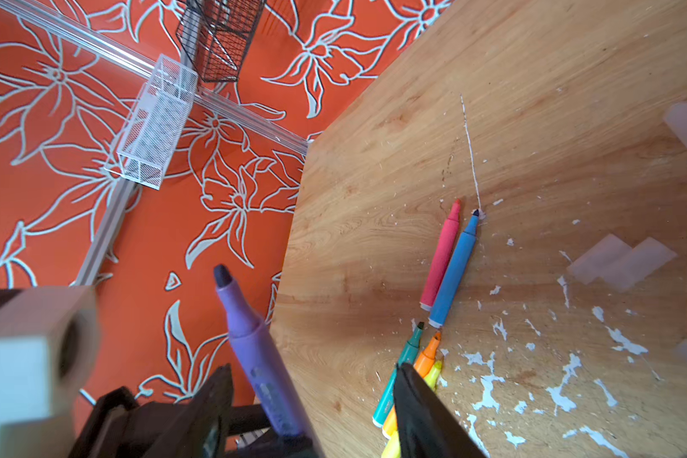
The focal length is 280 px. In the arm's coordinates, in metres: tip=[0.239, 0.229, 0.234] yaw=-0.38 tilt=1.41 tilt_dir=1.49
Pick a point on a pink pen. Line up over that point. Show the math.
Pink pen: pixel (453, 220)
Where the gripper would land: (627, 430)
Gap right in the picture ≈ -0.037 m
Gap up in the picture ≈ 0.187 m
Picture right, in the arm's axes = (cos(yaw), sin(yaw)) = (cos(-0.38), sin(-0.38)) = (0.929, -0.371)
Picture up, in the arm's axes = (-sin(yaw), cos(yaw)) = (0.371, 0.929)
Move = gap right × picture right + gap up × picture up = -0.037 × (0.929, -0.371) + 0.187 × (0.371, 0.929) = (0.035, 0.187) m
Target = tip + move = (0.239, 0.229) + (0.035, 0.187) = (0.274, 0.416) m
Length of the move = √(0.035² + 0.187²) = 0.190 m
Lined up before moving (within 0.02 m)? 0.190 ≥ 0.02, so no
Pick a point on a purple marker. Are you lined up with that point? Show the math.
Purple marker: pixel (249, 337)
Where the gripper would land: (627, 430)
Gap right in the picture ≈ -0.014 m
Gap up in the picture ≈ 0.015 m
Picture right, in the arm's axes = (cos(yaw), sin(yaw)) = (cos(-0.38), sin(-0.38)) = (0.929, -0.371)
Picture up, in the arm's axes = (-sin(yaw), cos(yaw)) = (0.371, 0.929)
Move = gap right × picture right + gap up × picture up = -0.014 × (0.929, -0.371) + 0.015 × (0.371, 0.929) = (-0.007, 0.019) m
Target = tip + move = (0.239, 0.229) + (-0.007, 0.019) = (0.232, 0.248) m
Length of the move = √((-0.007)² + 0.019²) = 0.02025 m
Lined up (within 0.02 m)? 0.02025 ≥ 0.02, so no
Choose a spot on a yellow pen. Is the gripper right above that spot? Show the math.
Yellow pen: pixel (391, 454)
Where the gripper would land: (627, 430)
Gap right in the picture ≈ -0.198 m
Gap up in the picture ≈ 0.006 m (measured in the arm's xy plane; from this camera angle, the point appears below the landing spot)
Picture right, in the arm's axes = (cos(yaw), sin(yaw)) = (cos(-0.38), sin(-0.38)) = (0.929, -0.371)
Picture up, in the arm's axes = (-sin(yaw), cos(yaw)) = (0.371, 0.929)
Move = gap right × picture right + gap up × picture up = -0.198 × (0.929, -0.371) + 0.006 × (0.371, 0.929) = (-0.182, 0.079) m
Target = tip + move = (0.239, 0.229) + (-0.182, 0.079) = (0.057, 0.308) m
Length of the move = √((-0.182)² + 0.079²) = 0.198 m
Lined up (within 0.02 m)? 0.198 ≥ 0.02, so no
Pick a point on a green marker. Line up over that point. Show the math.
Green marker: pixel (411, 346)
Where the gripper would land: (627, 430)
Gap right in the picture ≈ -0.138 m
Gap up in the picture ≈ 0.089 m
Picture right, in the arm's axes = (cos(yaw), sin(yaw)) = (cos(-0.38), sin(-0.38)) = (0.929, -0.371)
Picture up, in the arm's axes = (-sin(yaw), cos(yaw)) = (0.371, 0.929)
Move = gap right × picture right + gap up × picture up = -0.138 × (0.929, -0.371) + 0.089 × (0.371, 0.929) = (-0.095, 0.134) m
Target = tip + move = (0.239, 0.229) + (-0.095, 0.134) = (0.144, 0.363) m
Length of the move = √((-0.095)² + 0.134²) = 0.164 m
Lined up before moving (within 0.02 m)? 0.164 ≥ 0.02, so no
